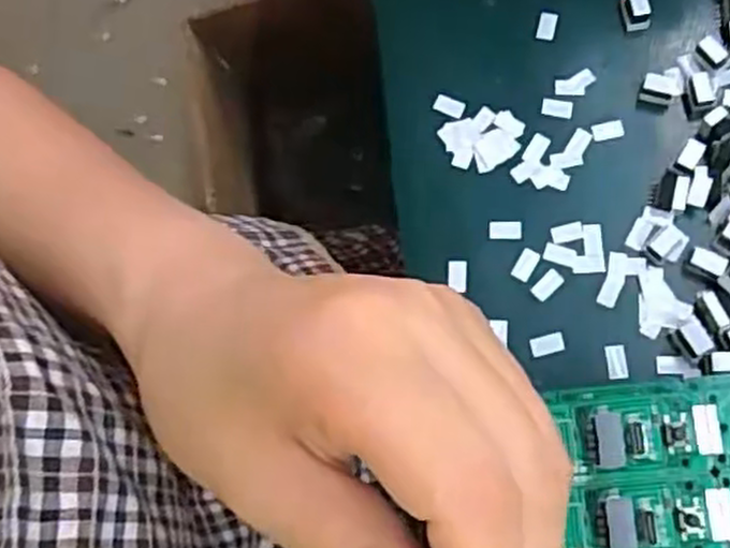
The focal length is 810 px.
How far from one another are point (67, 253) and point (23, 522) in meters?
0.077

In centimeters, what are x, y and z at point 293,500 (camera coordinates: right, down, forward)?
(-1.3, 4.5, 17.4)

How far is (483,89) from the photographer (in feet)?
0.982

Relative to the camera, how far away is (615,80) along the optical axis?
29.0cm

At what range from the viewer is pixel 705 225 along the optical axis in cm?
27.9

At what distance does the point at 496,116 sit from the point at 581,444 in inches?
5.14

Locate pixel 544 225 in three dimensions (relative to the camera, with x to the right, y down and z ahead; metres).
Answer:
(0.065, -0.017, 0.286)

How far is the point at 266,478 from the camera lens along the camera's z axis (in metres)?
0.177

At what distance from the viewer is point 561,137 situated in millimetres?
290

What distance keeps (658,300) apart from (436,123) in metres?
0.105

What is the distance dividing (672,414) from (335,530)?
101mm

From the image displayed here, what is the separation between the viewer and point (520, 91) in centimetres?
29.6

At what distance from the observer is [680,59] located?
284 millimetres

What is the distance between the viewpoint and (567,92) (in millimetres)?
293

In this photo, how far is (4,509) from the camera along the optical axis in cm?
19.4

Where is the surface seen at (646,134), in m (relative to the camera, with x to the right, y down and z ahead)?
(0.104, -0.051, 0.286)
